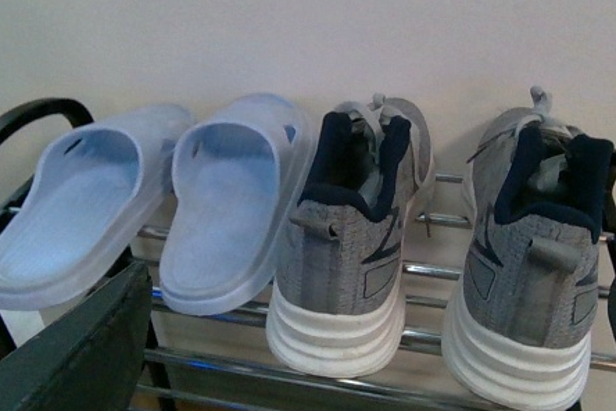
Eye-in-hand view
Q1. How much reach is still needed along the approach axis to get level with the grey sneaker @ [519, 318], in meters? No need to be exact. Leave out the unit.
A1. 0.12

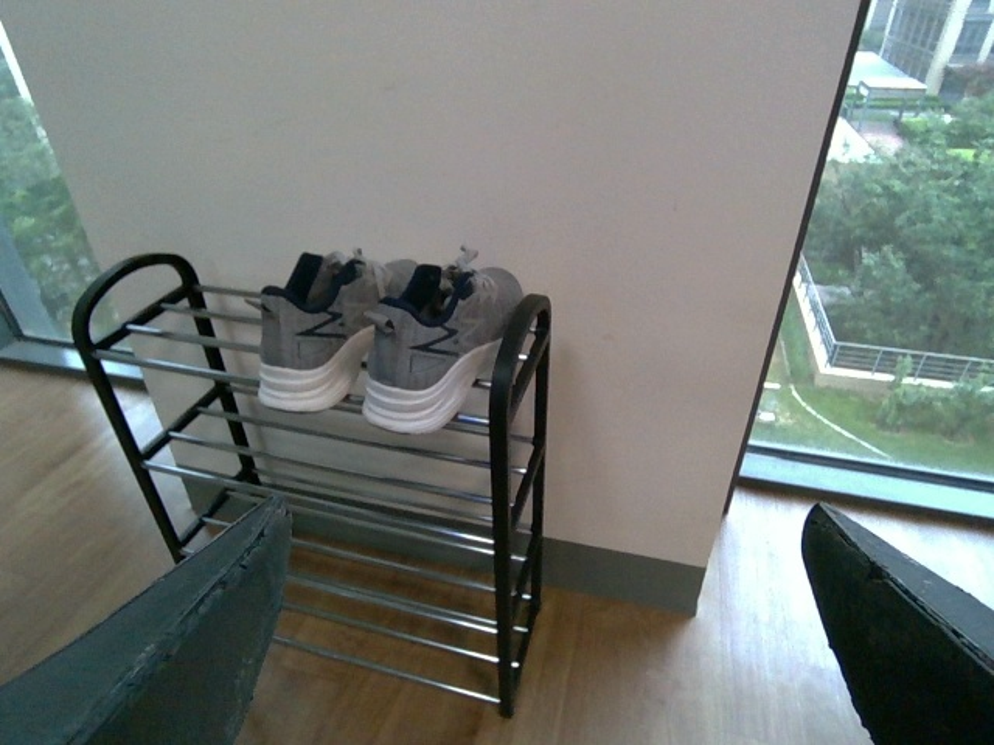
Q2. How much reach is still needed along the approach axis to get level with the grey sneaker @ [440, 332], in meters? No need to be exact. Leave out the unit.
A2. 0.39

